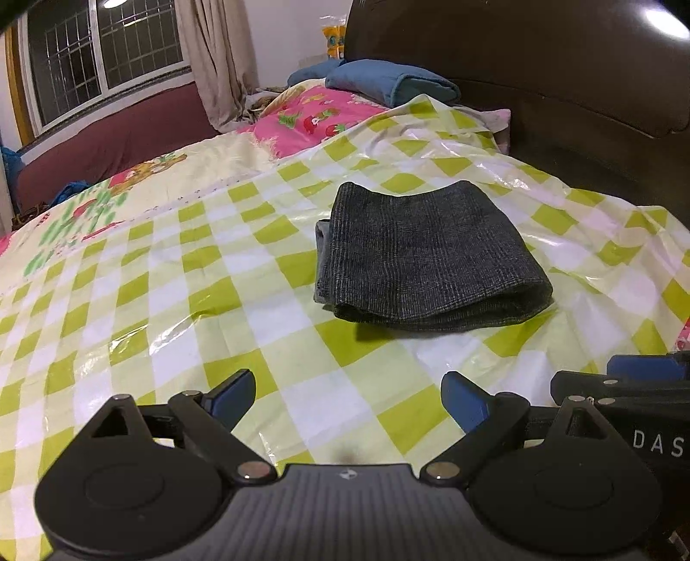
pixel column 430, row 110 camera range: 62.0 centimeters
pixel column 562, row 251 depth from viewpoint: 29.6 centimeters
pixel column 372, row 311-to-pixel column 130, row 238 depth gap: 26.3 centimeters
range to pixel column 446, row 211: 33.7 centimeters
